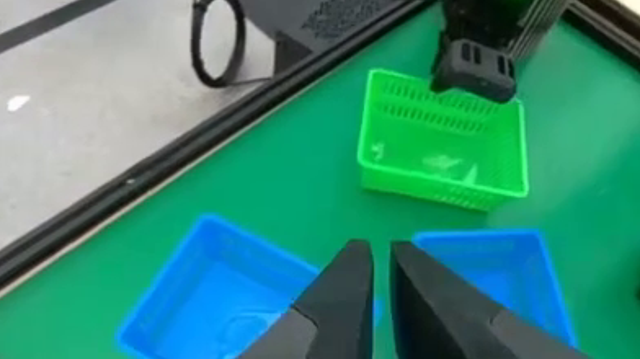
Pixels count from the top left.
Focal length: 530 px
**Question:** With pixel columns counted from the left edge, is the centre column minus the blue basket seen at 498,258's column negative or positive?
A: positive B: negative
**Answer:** B

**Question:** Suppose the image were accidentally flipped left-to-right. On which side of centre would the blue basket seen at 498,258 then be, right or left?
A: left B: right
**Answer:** A

